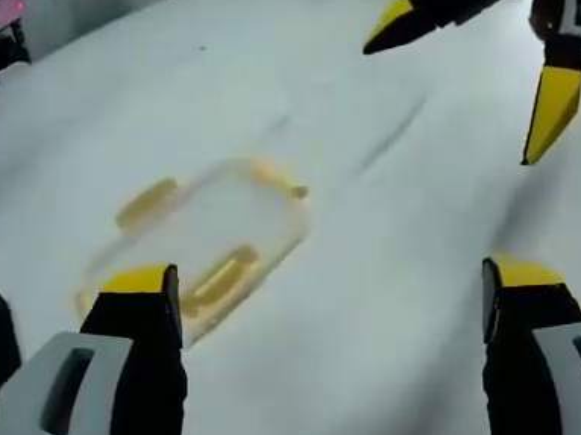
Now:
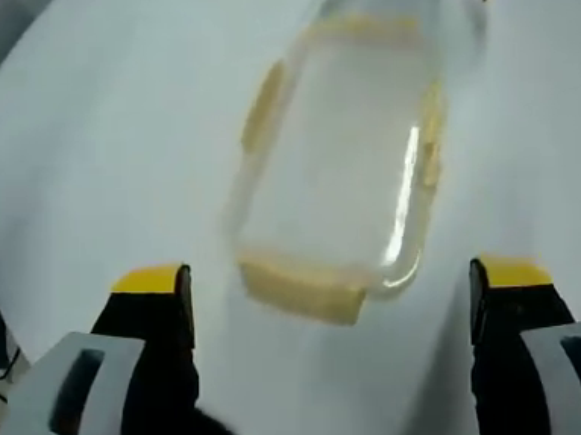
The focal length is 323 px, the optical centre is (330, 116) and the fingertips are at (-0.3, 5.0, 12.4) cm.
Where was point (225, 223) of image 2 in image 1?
[93, 260]
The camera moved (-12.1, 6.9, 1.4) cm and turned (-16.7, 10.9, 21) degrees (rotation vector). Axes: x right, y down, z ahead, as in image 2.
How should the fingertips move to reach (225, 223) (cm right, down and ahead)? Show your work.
Match in image 1: (93, 260)
Lens distortion: too large to triangulate
Estimated depth ≈ 18.1 cm
Right of the camera ≈ -6.4 cm
Down from the camera ≈ 6.5 cm
Offset = (right, down, depth) − fingertips = (-6.4, 6.5, 18.1) − (-0.3, 5.0, 12.4) = (-6.1, 1.5, 5.7) cm
Between the fingers? no
